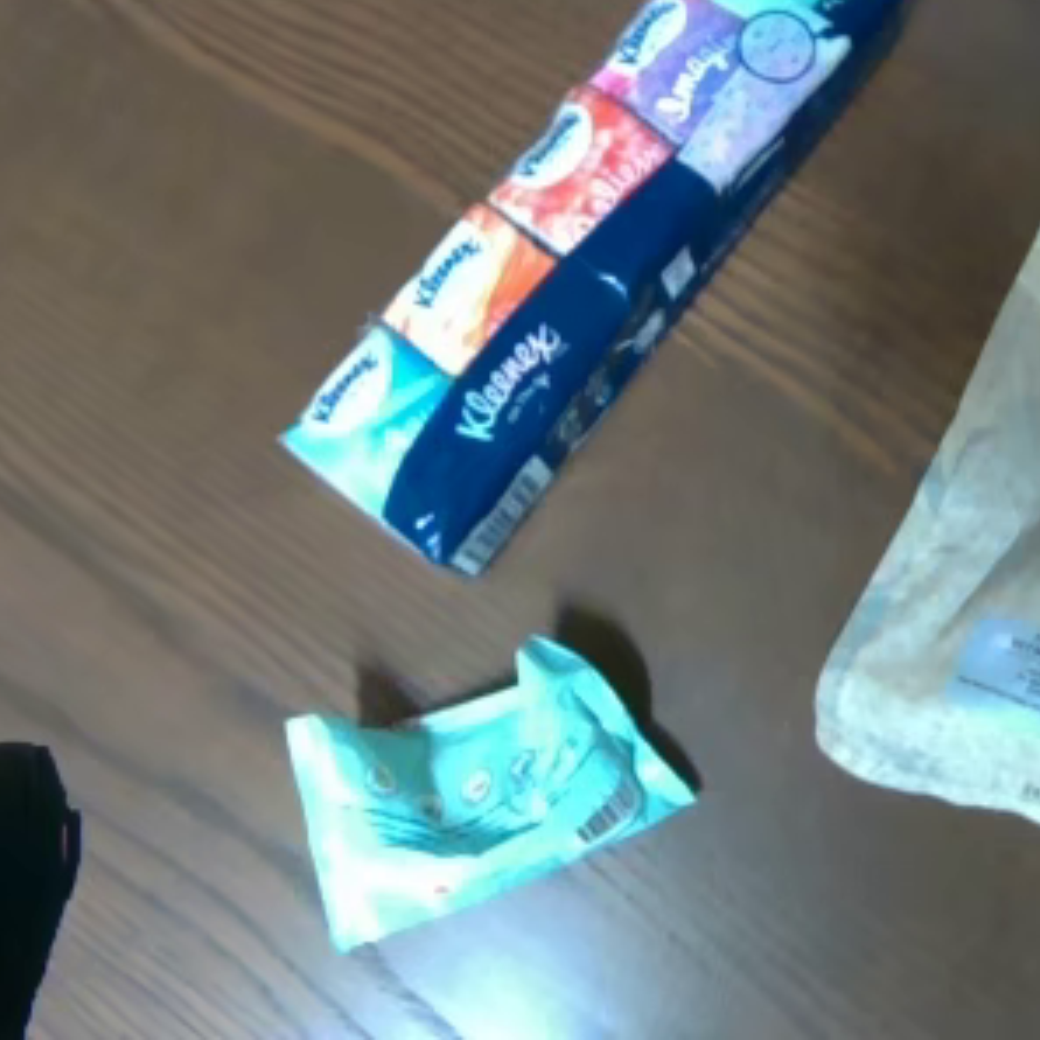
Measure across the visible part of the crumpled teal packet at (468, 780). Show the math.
Physical size ≈ 11.5 cm
Opposite edges: (305, 841), (637, 718)
Apparent size = √((637 - 305)² + (841 - 718)²) = 354 px
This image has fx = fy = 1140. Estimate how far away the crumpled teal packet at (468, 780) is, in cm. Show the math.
Distance from the camera = focal length · physical size / apparent size = 1140 · 11.5 / 354 = 37.0 cm
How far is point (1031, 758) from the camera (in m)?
0.35
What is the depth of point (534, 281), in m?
0.38
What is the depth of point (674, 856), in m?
0.39
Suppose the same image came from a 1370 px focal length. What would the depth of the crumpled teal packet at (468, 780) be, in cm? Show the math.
Distance from the camera = focal length · physical size / apparent size = 1370 · 11.5 / 354 = 44.5 cm
